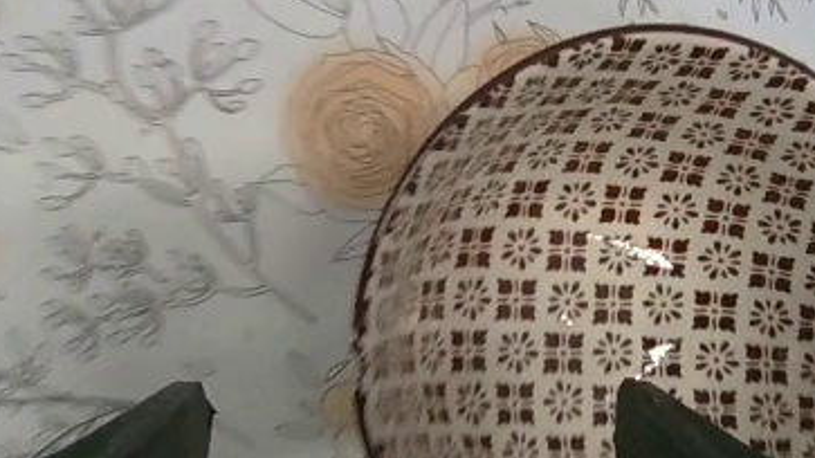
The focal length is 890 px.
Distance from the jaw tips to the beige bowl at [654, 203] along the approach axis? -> 67 millimeters
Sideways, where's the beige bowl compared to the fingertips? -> right 56 millimeters
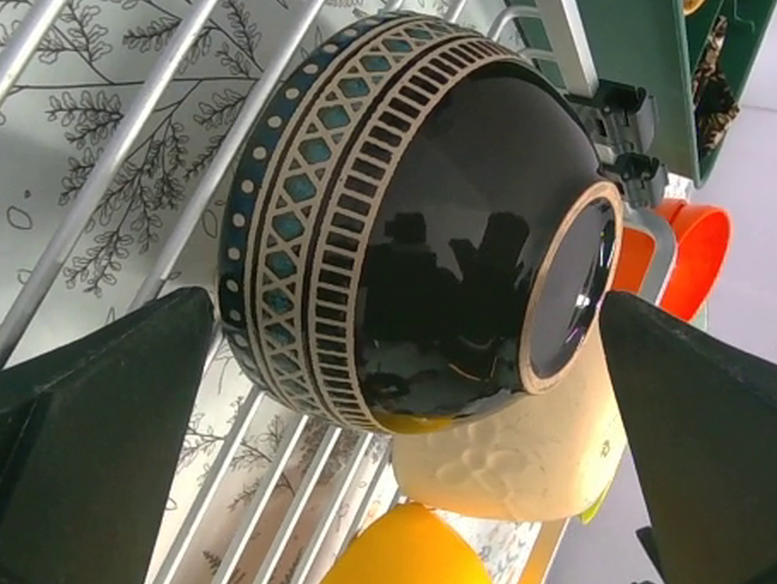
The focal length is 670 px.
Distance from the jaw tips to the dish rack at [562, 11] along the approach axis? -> 93 millimeters
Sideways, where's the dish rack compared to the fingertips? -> right 46 millimeters
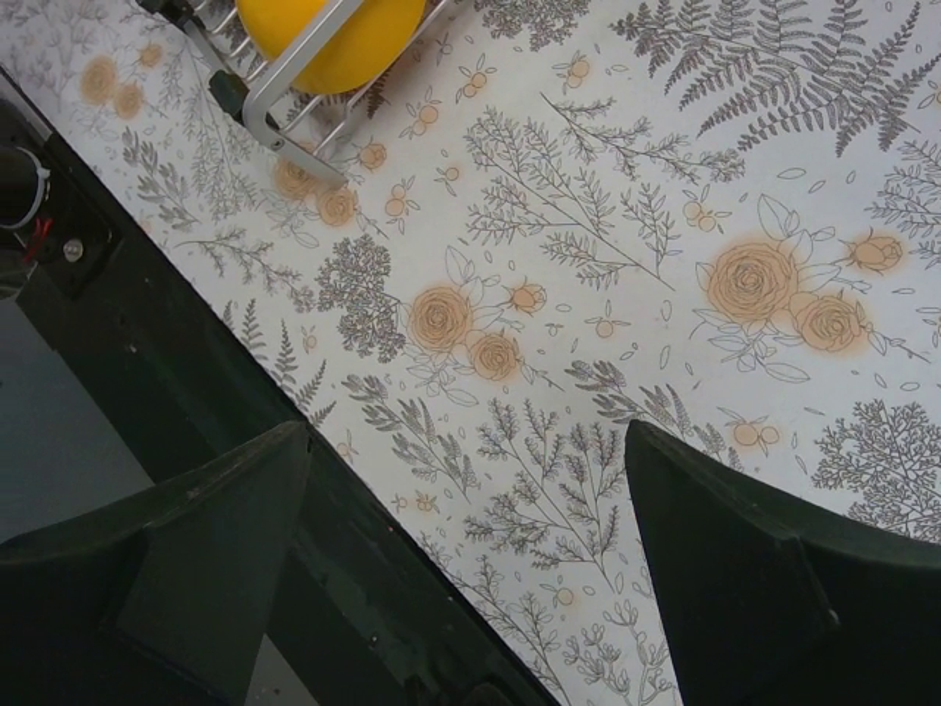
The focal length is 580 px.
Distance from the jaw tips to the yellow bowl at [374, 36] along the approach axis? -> 237 millimeters
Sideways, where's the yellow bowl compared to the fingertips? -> left 50 millimeters
